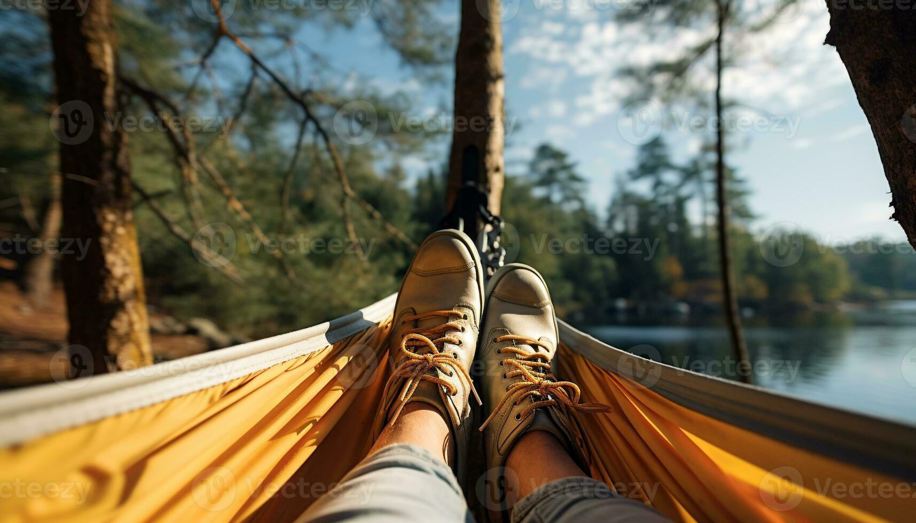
the tan leather boot at <437, 337> range from camera (meters): 0.452
